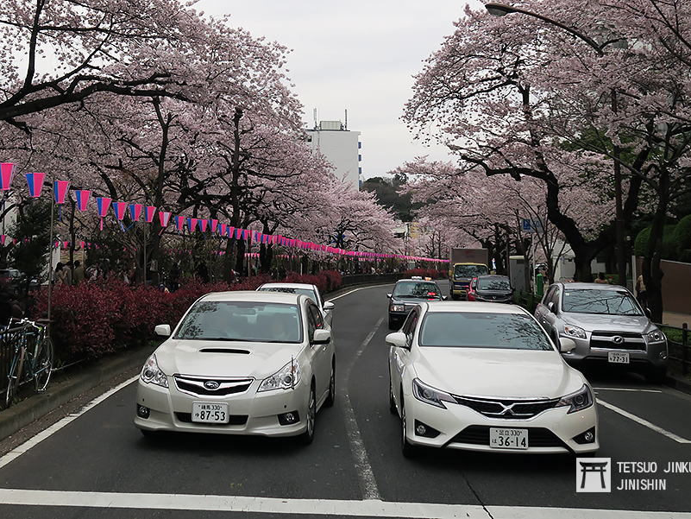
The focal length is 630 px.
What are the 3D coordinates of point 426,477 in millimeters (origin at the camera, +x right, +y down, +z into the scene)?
(700, 1879, 5465)

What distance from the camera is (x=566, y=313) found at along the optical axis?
39.2 feet

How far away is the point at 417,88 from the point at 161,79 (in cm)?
905

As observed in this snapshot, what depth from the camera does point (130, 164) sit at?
25.5m

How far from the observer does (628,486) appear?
540 centimetres

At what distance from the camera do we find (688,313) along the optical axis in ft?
84.3

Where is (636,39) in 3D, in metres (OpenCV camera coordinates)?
(6.19, -4.68, 13.56)

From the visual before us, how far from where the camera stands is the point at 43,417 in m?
7.55

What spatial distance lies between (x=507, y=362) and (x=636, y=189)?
12.9 metres

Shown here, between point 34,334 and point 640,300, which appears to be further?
point 640,300

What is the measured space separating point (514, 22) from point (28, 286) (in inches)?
732

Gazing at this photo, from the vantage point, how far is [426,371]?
19.9ft

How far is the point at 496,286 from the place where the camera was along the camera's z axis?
26.8 m

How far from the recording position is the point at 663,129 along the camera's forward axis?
18.6 m

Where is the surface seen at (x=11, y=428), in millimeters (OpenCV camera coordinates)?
(-3605, 1826, 6733)

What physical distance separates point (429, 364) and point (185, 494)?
2.59 metres

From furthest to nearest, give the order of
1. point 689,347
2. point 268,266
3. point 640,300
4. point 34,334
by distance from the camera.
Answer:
point 268,266 > point 640,300 > point 689,347 > point 34,334

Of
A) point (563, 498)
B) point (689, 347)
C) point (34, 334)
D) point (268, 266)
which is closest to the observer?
point (563, 498)

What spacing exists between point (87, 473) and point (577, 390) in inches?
173

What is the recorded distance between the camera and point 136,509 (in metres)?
4.56

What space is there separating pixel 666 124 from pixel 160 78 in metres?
13.0

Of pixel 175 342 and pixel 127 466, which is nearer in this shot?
pixel 127 466

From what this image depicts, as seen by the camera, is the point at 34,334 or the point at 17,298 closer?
the point at 34,334
